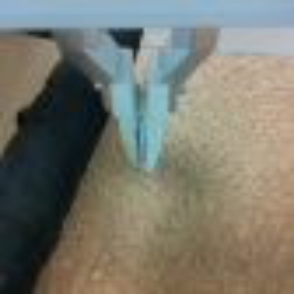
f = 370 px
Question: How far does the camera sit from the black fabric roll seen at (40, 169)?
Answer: about 280 millimeters

